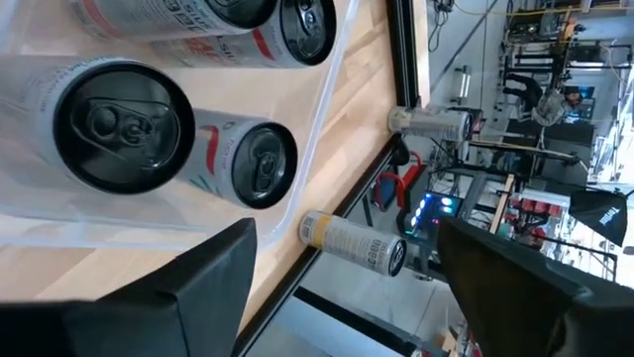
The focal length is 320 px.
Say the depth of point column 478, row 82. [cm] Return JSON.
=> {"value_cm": 421.0}
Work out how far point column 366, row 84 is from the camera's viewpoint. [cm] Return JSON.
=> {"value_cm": 58.5}
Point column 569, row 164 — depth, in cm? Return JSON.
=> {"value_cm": 327.7}
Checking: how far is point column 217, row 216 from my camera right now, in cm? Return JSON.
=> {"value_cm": 37.0}
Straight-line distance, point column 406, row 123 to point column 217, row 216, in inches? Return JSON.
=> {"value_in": 17.6}
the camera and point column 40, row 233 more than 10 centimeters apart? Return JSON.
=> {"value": true}
